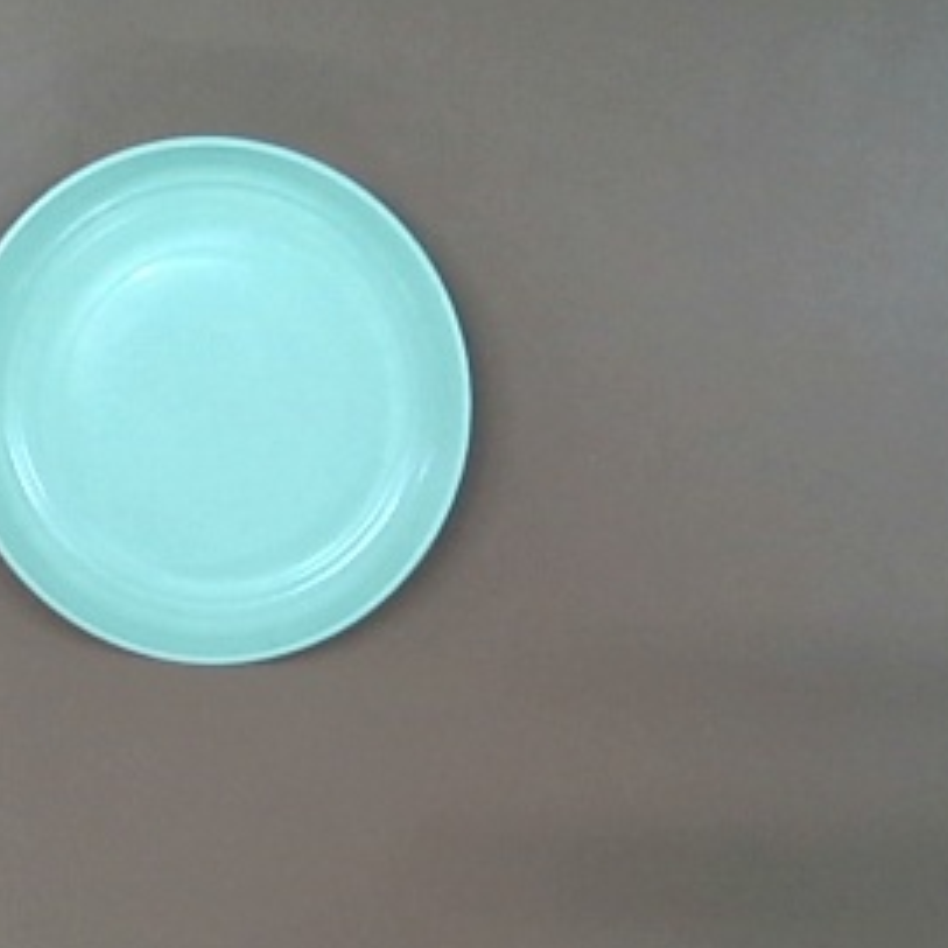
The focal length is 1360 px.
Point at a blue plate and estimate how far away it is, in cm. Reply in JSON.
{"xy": [208, 348], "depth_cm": 53.0}
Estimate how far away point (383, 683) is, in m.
0.565
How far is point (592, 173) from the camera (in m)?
0.515
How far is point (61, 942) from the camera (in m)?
0.596
